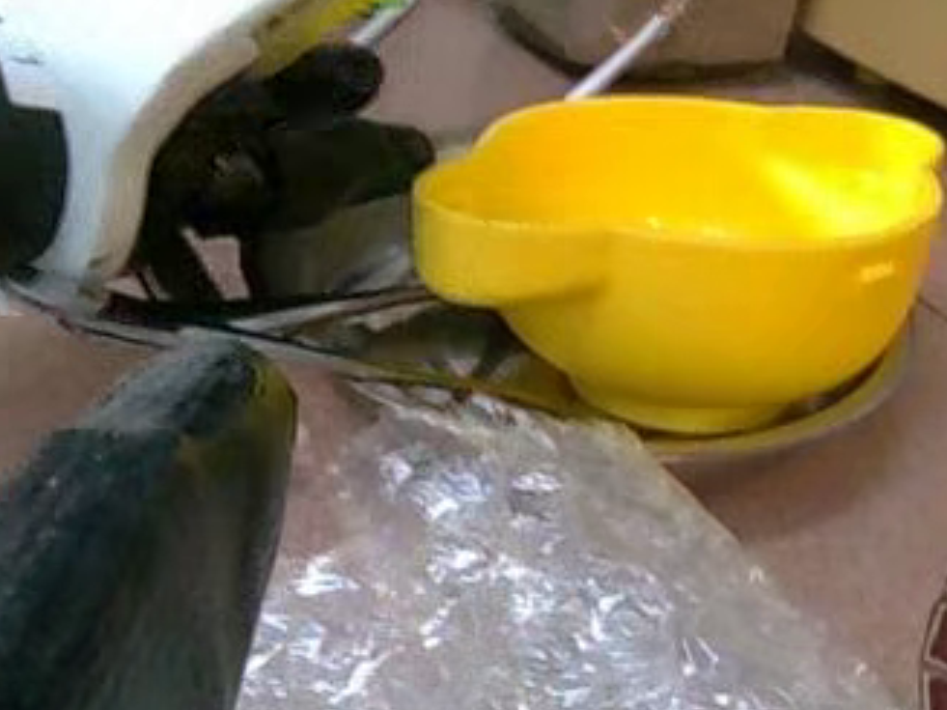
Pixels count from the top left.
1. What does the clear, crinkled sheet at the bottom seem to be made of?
It seems to be made of thin plastic.
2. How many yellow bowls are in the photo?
There is one yellow bowl.
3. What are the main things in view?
A yellow bowl, a plate under it, crinkled clear wrapping, and dark gripper parts.
4. Tell me the width of the yellow bowl @ [684, 259] in the real world. Use inches. Write numbers in words.
Four inches
